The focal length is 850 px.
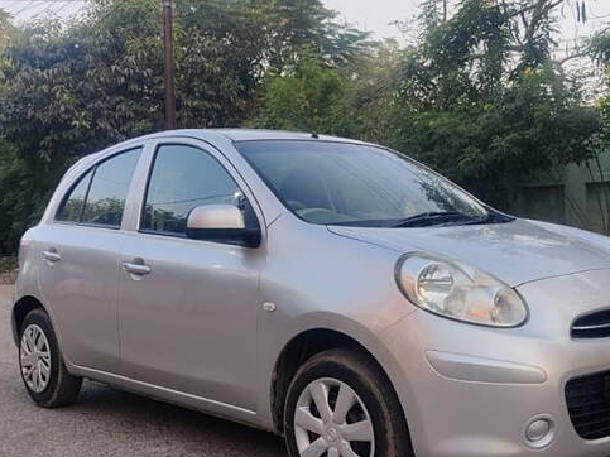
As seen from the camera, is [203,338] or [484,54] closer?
[203,338]

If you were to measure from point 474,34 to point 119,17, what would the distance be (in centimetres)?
814

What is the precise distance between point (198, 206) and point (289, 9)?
17.3 metres

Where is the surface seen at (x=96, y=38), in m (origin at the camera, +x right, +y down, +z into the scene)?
(-4.18, -3.81, 17.32)

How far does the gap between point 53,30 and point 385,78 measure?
7257 millimetres

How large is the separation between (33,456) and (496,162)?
8816 mm

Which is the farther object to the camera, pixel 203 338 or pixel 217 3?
pixel 217 3

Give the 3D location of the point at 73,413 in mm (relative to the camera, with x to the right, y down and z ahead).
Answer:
(-1471, 1179, 5442)

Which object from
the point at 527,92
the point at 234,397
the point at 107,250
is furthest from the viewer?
the point at 527,92

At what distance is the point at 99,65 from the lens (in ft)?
56.3

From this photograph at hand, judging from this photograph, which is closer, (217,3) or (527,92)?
(527,92)

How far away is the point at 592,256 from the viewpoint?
3.79 meters

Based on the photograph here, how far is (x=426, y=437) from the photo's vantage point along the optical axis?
323 centimetres

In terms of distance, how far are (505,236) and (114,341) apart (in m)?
2.24

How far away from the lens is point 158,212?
15.5ft

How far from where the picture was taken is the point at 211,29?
1940 cm

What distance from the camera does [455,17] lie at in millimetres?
12899

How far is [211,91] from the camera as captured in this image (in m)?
17.8

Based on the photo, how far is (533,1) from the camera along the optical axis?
14176 mm

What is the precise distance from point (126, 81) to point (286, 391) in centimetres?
1424

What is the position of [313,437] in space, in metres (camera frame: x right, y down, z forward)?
(0.04, 0.91, 3.67)

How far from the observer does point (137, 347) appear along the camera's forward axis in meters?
4.58

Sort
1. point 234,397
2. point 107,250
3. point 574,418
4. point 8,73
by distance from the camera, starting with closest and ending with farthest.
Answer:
1. point 574,418
2. point 234,397
3. point 107,250
4. point 8,73
